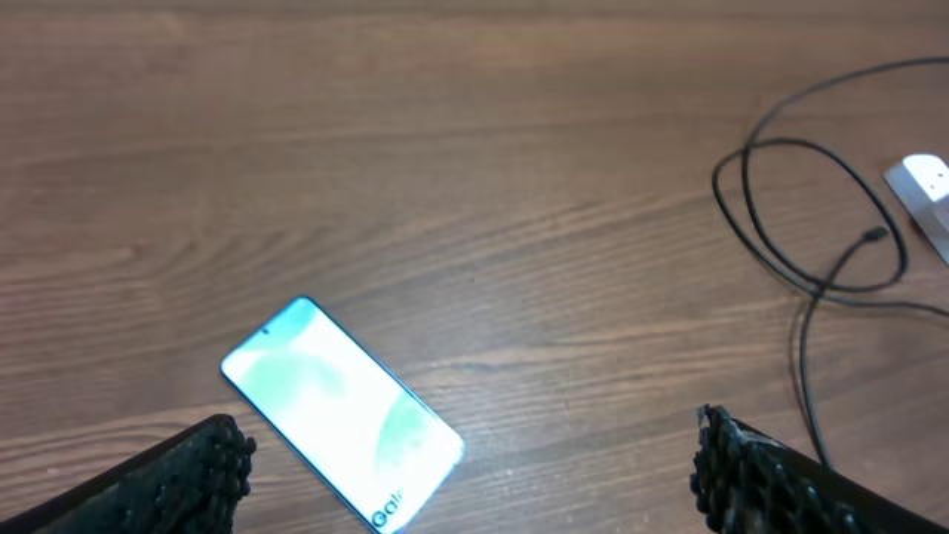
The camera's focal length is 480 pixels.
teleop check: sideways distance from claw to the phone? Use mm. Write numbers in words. Left seventy millimetres.
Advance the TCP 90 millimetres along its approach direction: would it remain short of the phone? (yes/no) Yes.
